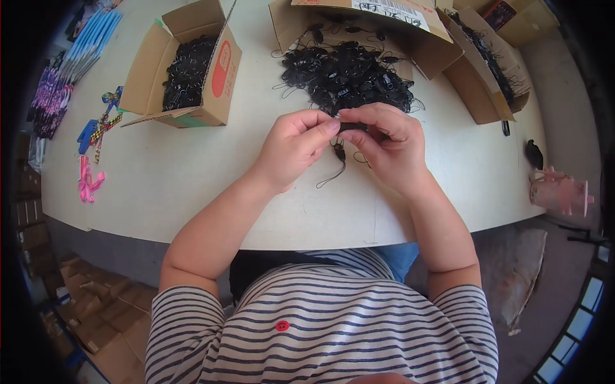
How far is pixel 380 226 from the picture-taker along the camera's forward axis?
291 mm

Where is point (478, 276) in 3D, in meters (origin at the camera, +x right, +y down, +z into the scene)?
(0.264, 0.135, 0.218)

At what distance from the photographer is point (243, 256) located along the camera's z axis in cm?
40.2

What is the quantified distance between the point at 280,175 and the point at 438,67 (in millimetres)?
352

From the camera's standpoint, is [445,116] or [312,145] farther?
[445,116]

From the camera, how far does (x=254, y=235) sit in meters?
0.291

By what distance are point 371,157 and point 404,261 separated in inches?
14.49

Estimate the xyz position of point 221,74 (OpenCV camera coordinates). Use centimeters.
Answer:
(-13.0, -16.3, 21.1)

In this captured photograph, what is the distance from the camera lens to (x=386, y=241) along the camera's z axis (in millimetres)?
293

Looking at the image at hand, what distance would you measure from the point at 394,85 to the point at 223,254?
0.355 m

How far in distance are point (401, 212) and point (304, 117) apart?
20.1cm

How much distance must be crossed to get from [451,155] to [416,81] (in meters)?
0.143

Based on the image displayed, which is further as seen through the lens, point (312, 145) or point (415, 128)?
point (312, 145)

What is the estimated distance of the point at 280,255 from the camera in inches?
15.06

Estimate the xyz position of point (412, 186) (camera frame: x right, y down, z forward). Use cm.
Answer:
(10.6, -0.7, 19.9)

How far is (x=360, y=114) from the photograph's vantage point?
0.177 metres

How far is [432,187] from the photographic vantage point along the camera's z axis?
8.26 inches

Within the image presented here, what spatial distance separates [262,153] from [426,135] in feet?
0.855

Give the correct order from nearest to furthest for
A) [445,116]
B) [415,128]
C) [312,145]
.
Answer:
1. [415,128]
2. [312,145]
3. [445,116]

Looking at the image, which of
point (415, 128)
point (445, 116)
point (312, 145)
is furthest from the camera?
point (445, 116)

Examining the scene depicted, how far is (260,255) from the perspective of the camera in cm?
38.9

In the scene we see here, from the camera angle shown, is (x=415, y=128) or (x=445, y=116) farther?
(x=445, y=116)

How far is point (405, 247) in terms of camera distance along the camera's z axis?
0.456m
